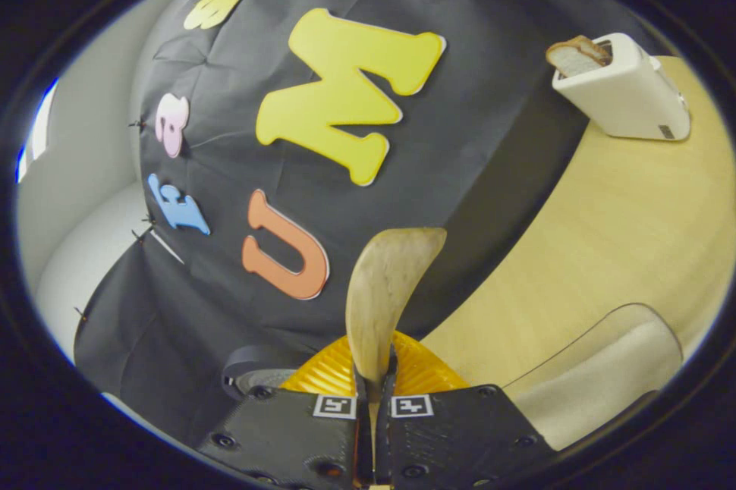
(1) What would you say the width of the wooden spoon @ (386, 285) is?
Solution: 2.4 cm
